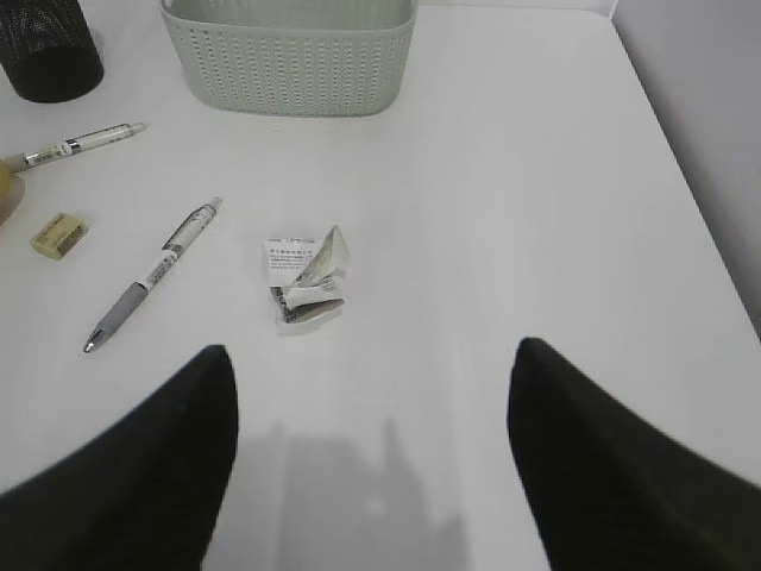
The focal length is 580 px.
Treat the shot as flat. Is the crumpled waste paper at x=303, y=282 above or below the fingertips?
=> above
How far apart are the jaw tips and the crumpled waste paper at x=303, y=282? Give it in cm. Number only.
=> 27.9
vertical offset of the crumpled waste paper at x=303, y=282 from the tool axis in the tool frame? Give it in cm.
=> 10.2 down
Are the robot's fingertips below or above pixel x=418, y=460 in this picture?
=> above
